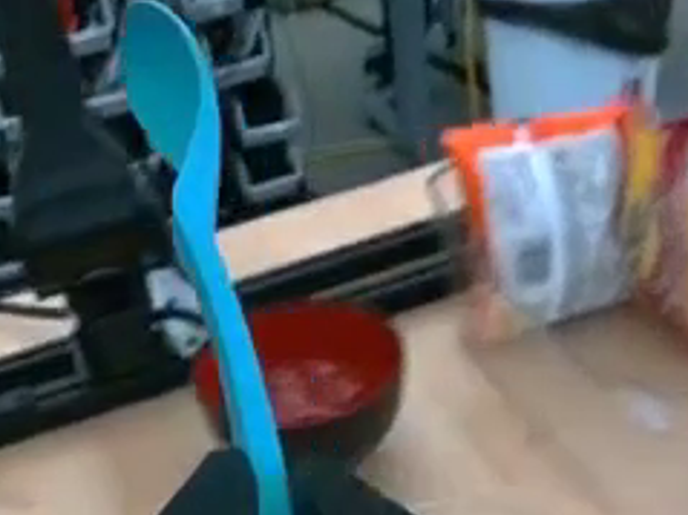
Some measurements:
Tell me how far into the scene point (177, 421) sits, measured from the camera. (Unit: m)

about 0.561 m

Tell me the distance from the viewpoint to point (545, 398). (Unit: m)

about 0.547 m

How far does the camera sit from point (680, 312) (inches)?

about 22.0 in

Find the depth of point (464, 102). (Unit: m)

about 2.713 m

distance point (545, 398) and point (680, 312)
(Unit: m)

about 0.089 m

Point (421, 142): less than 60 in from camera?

no

